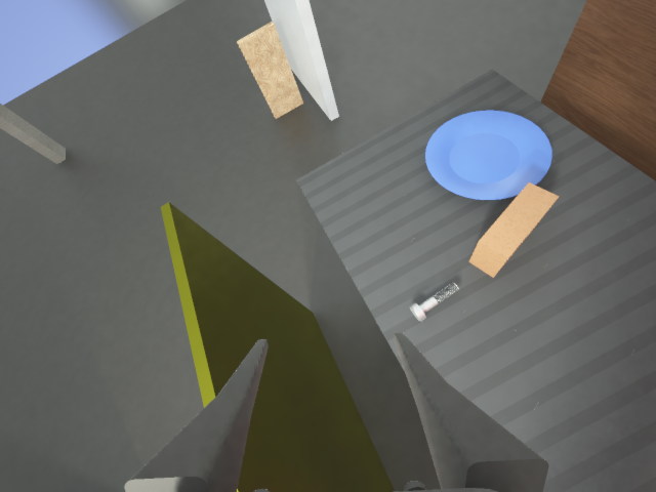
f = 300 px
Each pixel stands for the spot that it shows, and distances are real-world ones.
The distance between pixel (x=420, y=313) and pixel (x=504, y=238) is 17 cm.
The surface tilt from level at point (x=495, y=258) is 89°.
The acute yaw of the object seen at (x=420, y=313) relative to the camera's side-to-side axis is 31°.
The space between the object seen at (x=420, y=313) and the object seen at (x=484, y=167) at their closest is 17 cm.
